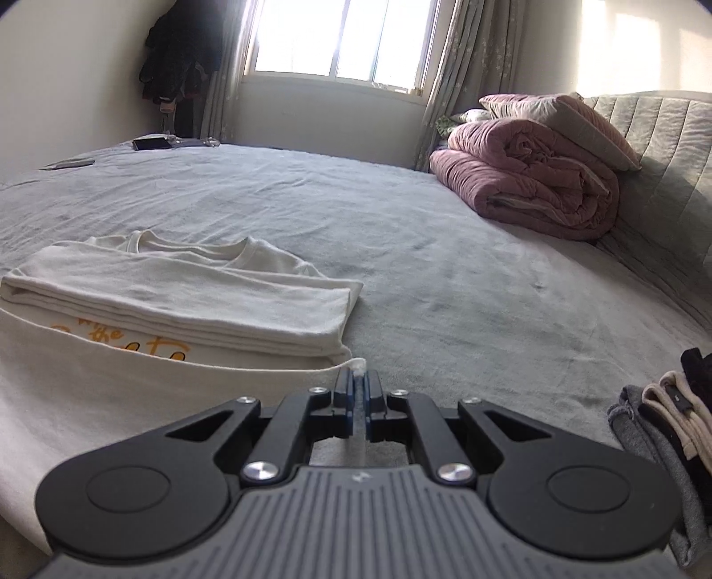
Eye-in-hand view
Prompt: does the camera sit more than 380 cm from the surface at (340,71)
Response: nope

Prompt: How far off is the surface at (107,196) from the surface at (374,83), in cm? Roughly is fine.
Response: 231 cm

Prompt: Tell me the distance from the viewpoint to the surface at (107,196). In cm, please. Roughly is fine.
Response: 48 cm

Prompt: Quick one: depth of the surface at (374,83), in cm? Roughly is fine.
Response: 217 cm

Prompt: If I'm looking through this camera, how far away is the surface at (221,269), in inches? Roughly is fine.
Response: 11 in

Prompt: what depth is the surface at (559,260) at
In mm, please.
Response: 590 mm

